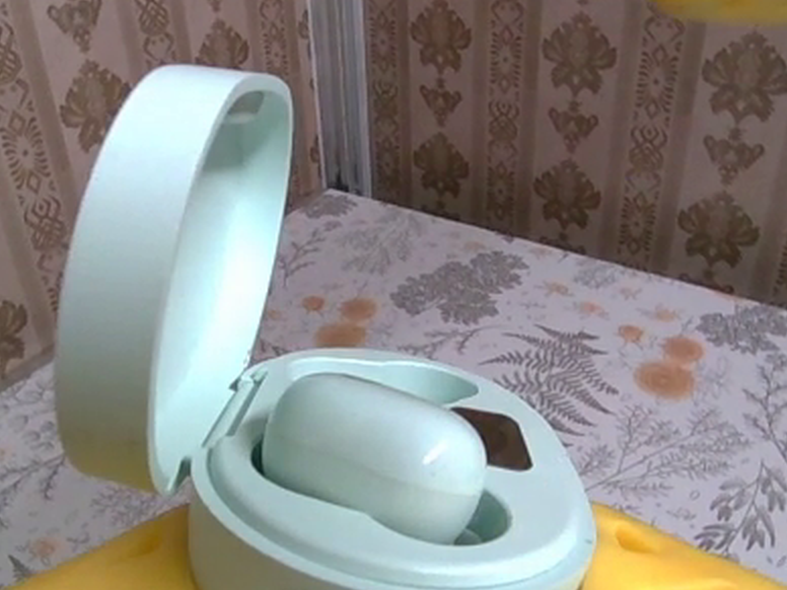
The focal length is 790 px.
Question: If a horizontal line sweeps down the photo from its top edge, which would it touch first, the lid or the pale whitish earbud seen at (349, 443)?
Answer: the lid

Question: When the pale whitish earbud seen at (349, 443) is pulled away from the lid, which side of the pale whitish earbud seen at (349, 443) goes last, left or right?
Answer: left

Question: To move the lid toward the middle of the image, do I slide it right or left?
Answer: right

